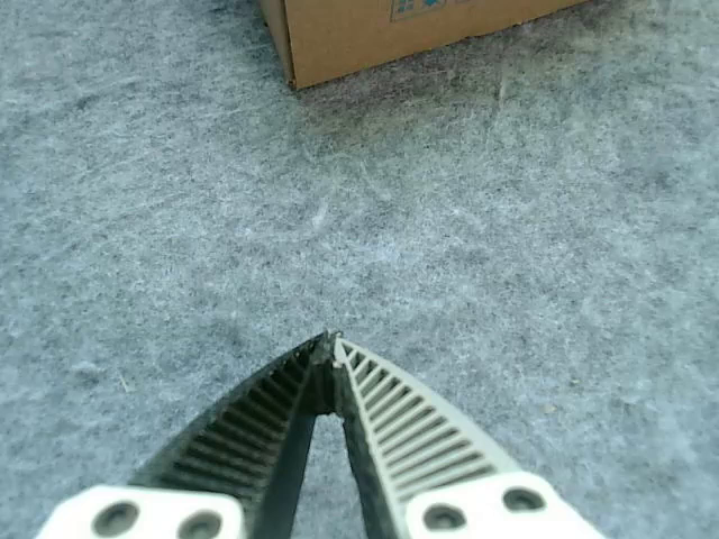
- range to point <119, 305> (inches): 6.1
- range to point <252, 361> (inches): 5.9
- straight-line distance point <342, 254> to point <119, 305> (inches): 2.7
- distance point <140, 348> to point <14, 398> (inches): 1.5
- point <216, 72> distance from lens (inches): 7.0
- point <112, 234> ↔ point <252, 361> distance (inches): 2.4
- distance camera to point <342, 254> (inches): 6.3
